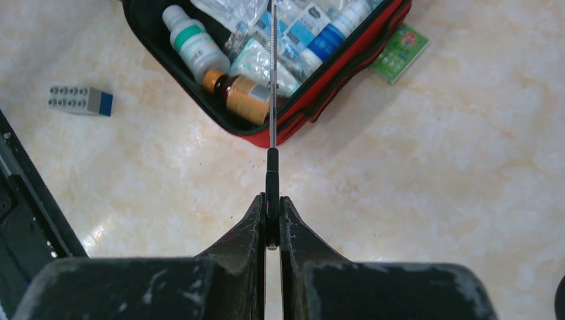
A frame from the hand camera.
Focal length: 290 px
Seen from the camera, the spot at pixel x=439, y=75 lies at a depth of 31.6 centimetres.
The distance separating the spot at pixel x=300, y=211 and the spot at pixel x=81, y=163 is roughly 32.5 centimetres.
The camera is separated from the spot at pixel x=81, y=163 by 41.2 centimetres.
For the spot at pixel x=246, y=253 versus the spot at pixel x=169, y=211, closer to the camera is the spot at pixel x=246, y=253.
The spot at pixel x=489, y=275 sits 29.2 centimetres from the camera.
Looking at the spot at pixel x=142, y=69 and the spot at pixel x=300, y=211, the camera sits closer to the spot at pixel x=300, y=211.
